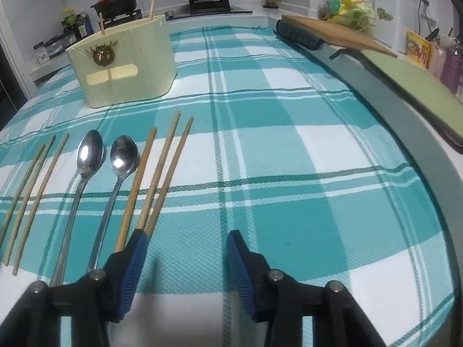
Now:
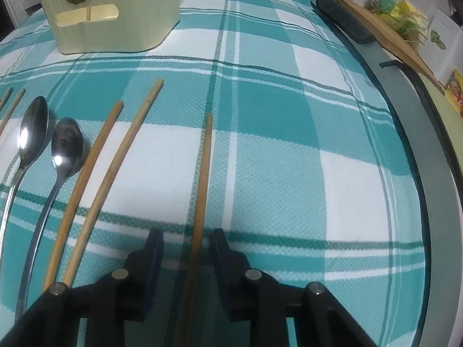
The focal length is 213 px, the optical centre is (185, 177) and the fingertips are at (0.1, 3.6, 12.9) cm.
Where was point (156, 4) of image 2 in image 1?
[161, 61]
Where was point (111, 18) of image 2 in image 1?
[132, 75]
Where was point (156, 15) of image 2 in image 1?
[162, 69]
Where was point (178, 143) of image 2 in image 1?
[199, 142]
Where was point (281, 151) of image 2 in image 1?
[268, 132]
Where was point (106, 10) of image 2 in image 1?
[127, 69]
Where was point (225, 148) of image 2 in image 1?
[231, 138]
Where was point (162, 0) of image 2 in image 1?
[164, 57]
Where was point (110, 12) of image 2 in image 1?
[131, 70]
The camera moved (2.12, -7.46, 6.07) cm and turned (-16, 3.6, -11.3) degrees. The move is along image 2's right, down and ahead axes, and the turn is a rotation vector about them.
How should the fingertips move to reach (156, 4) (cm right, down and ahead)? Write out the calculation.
Match in image 1: (161, 61)
Lens distortion: too large to triangulate
Depth by eye ≈ 17.2 cm
Right of the camera ≈ -3.2 cm
Down from the camera ≈ -18.8 cm
Offset = (right, down, depth) - fingertips = (-3.2, -18.8, 17.2) - (0.1, 3.6, 12.9) = (-3.3, -22.4, 4.3) cm
Would closing now pinch that exact spot? no
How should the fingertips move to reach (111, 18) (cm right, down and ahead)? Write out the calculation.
Match in image 1: (132, 75)
Lens distortion: too large to triangulate
Depth by eye ≈ 17.0 cm
Right of the camera ≈ -8.0 cm
Down from the camera ≈ -17.1 cm
Offset = (right, down, depth) - fingertips = (-8.0, -17.1, 17.0) - (0.1, 3.6, 12.9) = (-8.1, -20.7, 4.1) cm
Would closing now pinch that exact spot? no
